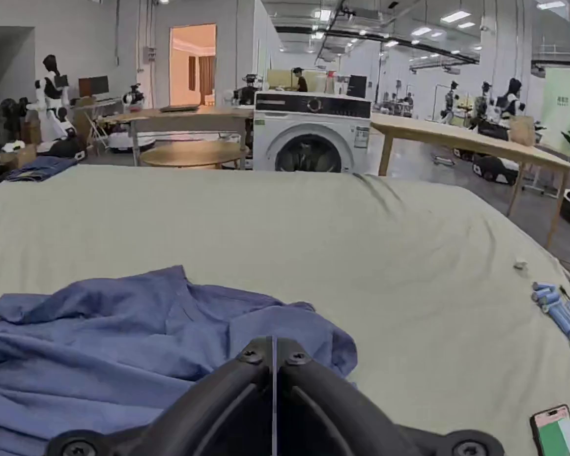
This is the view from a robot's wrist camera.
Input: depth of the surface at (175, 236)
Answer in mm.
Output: Approx. 548 mm
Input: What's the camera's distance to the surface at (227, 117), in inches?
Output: Approx. 56.3 in
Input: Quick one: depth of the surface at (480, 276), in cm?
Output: Approx. 46.5 cm
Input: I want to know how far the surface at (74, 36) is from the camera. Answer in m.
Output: Approx. 3.019 m
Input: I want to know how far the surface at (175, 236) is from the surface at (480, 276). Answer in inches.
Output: Approx. 24.5 in
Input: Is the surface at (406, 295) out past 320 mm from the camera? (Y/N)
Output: Y
